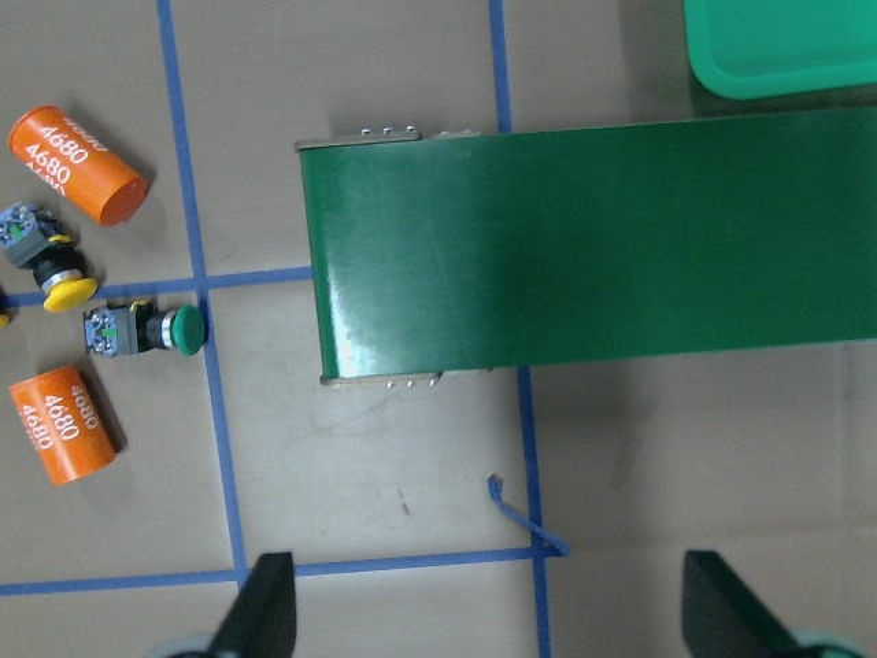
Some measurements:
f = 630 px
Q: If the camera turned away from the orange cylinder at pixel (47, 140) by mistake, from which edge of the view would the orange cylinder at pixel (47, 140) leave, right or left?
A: left
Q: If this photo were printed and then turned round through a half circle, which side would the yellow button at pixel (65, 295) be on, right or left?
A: right
